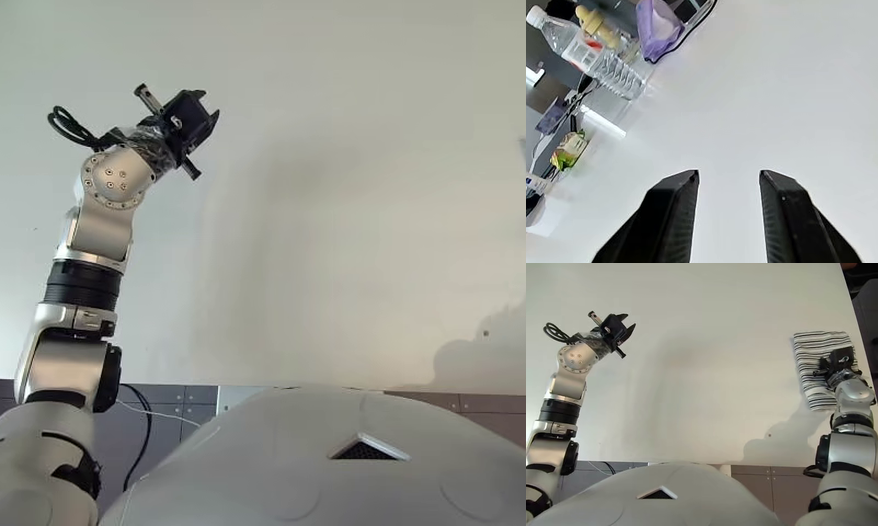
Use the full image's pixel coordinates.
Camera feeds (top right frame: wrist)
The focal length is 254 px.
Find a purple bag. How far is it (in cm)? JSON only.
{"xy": [657, 26], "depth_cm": 58.1}
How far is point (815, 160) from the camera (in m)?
0.190
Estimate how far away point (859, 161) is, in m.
0.167
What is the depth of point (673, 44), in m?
0.594
